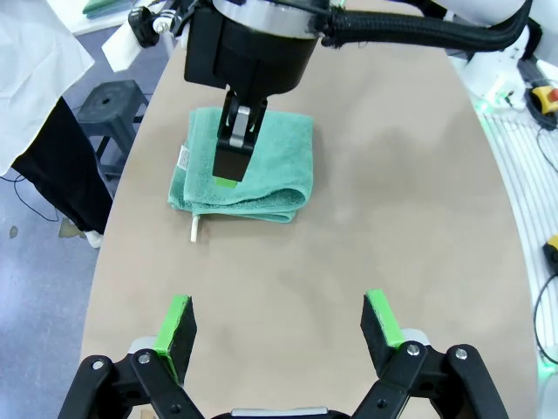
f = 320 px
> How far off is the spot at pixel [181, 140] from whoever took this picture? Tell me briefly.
The camera is 46.1 cm from the spot at pixel [181, 140].
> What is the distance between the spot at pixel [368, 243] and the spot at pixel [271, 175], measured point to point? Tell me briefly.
Roughly 15.0 cm in a straight line.
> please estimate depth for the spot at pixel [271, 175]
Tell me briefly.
The camera is 40.5 cm from the spot at pixel [271, 175].
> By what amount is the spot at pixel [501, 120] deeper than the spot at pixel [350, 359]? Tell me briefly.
Estimated 36.0 cm.
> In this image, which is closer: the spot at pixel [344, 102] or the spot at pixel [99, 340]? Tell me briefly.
The closer one is the spot at pixel [99, 340].
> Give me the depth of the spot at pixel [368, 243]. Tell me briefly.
Roughly 37.9 cm.
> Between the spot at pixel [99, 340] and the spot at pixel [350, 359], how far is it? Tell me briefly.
Close to 29.9 cm.
